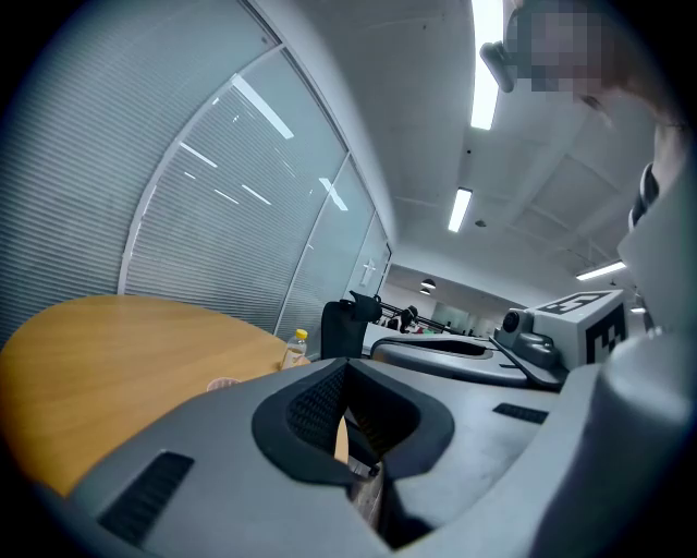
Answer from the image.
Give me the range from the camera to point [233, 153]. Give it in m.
0.64 meters
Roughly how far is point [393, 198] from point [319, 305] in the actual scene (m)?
2.34 meters
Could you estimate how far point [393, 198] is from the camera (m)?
2.79 meters
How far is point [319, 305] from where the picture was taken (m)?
1.83 meters
